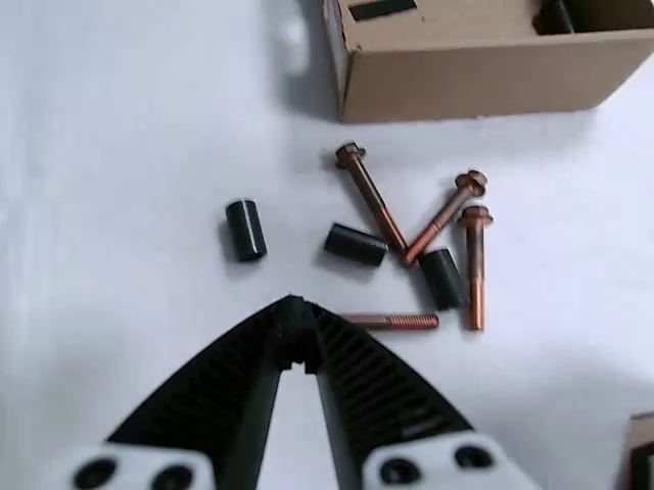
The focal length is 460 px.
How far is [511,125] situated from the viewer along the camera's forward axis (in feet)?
1.029

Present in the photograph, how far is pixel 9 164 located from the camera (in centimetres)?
28.2

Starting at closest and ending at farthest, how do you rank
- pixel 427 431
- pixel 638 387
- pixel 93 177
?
pixel 427 431 → pixel 638 387 → pixel 93 177

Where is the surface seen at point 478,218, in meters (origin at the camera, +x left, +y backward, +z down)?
(-0.086, -0.265, -0.014)

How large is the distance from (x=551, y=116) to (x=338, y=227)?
178 mm

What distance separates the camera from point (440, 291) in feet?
0.814

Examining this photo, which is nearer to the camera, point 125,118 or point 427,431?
point 427,431

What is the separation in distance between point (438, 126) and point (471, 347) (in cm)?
14.8

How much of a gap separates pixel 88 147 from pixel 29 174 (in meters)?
0.037

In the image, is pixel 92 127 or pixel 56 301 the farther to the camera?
pixel 92 127

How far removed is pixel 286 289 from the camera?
0.258 meters

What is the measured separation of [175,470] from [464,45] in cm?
25.1

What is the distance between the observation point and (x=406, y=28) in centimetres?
34.9

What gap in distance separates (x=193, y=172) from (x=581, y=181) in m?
0.248

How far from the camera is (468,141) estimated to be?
30.6 centimetres

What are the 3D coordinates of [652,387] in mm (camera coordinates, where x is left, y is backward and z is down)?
(-174, -247, 77)

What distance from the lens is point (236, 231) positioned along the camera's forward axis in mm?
258

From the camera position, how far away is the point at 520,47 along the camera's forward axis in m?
0.257

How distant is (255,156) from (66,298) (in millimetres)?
135

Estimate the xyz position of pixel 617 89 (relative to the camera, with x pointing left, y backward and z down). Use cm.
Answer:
(-21.2, -33.8, -11.3)

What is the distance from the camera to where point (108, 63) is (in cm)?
32.3

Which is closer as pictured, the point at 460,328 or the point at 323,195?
the point at 460,328

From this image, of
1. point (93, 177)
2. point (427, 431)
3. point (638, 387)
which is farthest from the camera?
point (93, 177)
